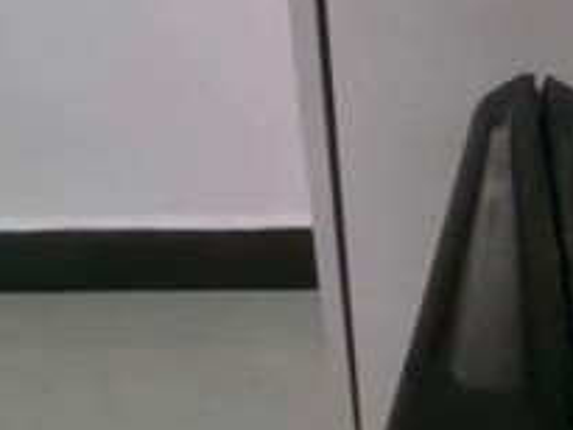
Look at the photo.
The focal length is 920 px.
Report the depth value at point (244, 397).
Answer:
Point (244, 397) sits about 66.8 centimeters away.
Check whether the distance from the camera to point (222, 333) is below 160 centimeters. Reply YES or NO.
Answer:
YES
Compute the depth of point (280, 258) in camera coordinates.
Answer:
Somewhere near 70.0 centimeters.
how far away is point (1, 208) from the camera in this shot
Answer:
70.6 centimeters from the camera.
